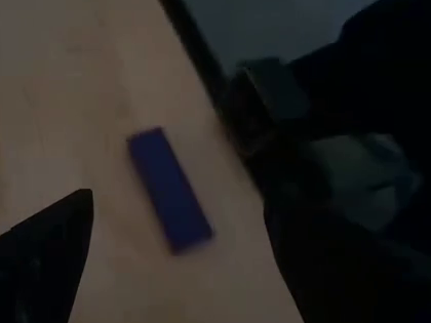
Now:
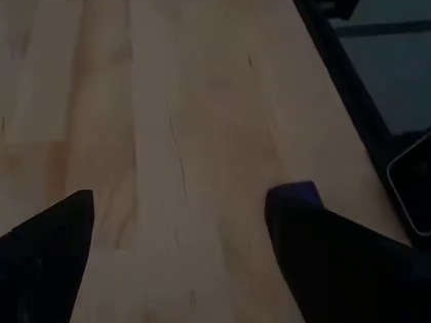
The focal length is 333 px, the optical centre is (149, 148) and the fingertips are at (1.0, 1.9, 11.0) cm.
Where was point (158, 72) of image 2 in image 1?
[9, 45]
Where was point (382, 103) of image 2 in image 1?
[218, 50]
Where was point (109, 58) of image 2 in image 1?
out of view
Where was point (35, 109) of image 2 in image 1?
out of view
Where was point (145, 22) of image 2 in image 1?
out of view
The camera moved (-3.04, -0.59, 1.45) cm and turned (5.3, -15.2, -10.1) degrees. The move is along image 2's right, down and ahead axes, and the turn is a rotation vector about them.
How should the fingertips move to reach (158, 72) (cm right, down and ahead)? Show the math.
Same point in image 1: (9, 45)
Lens distortion: small
Corrected for the turn = (9, 45) rotated by (-5.3, 15.2, 10.1) degrees = (122, 70)
Parallax in x = 122 - 158 = -36 px
Pixels from centre = 122 - 149 = -27 px
Depth = (focal length * move right - pixels from centre * move ahead) / parallax = (333 * (-3.04) - (-27) * 1.45) / (-36) = (-1012.32 - (-39.15)) / (-36) = -973.17 / (-36) = 27.0 cm
Right of the camera = (x - centre x) * depth / focal length = (158 - 149) * 27.0 / 333 = 0.7 cm
Down from the camera = (y - centre y) * depth / focal length = (72 - 148) * 27.0 / 333 = -6.2 cm
From the fingertips = (right, down, depth) - fingertips = (0.7, -6.2, 27.0) - (1.0, 1.9, 11.0) = (-0.3, -8.1, 16.0) cm
If I closed now, would that point be between the fingertips? no
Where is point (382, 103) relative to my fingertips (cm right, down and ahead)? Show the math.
Same point in image 1: (218, 50)
Lens distortion: small
Corrected for the turn = (218, 50) rotated by (-5.3, 15.2, 10.1) degrees = (330, 97)
Parallax in x = 330 - 382 = -52 px
Pixels from centre = 330 - 149 = 181 px
Depth = (focal length * move right - pixels from centre * move ahead) / parallax = (333 * (-3.04) - 181 * 1.45) / (-52) = (-1012.32 - 262.45) / (-52) = -1274.77 / (-52) = 24.5 cm
Right of the camera: about 17.3 cm
Down from the camera: about -3.4 cm
From the fingertips = (right, down, depth) - fingertips = (17.3, -3.4, 24.5) - (1.0, 1.9, 11.0) = (16.3, -5.3, 13.5) cm
If I closed now, would that point be between the fingertips? no
